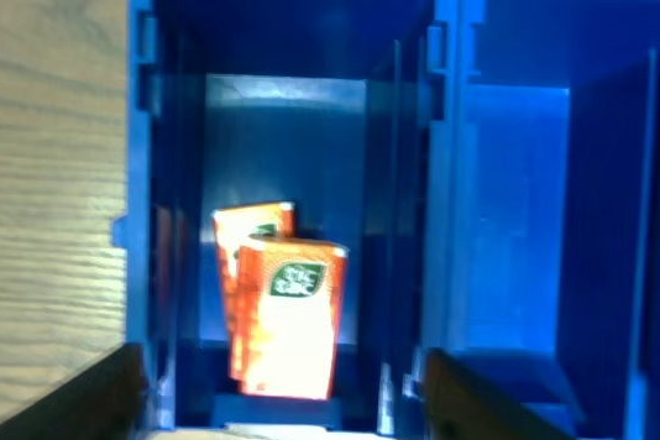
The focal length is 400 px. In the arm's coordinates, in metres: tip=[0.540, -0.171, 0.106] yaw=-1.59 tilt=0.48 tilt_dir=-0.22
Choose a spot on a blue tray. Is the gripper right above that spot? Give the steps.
Blue tray: pixel (506, 223)
Where the gripper would land: (268, 316)
Error right in the picture ≈ 0.122 m
Error up in the picture ≈ 0.038 m
Picture right, in the arm's axes = (cos(yaw), sin(yaw)) = (cos(-1.59), sin(-1.59)) = (-0.019, -1.000)
Picture up, in the arm's axes = (-sin(yaw), cos(yaw)) = (1.000, -0.019)
Move = error right × picture right + error up × picture up = 0.122 × (-0.019, -1.000) + 0.038 × (1.000, -0.019) = (0.036, -0.123) m
New position = tip + move = (0.540, -0.171) + (0.036, -0.123) = (0.576, -0.294) m
Length of the move = √(0.036² + (-0.123)²) = 0.128 m
Lined up (within 0.02 m)? 0.128 ≥ 0.02, so no
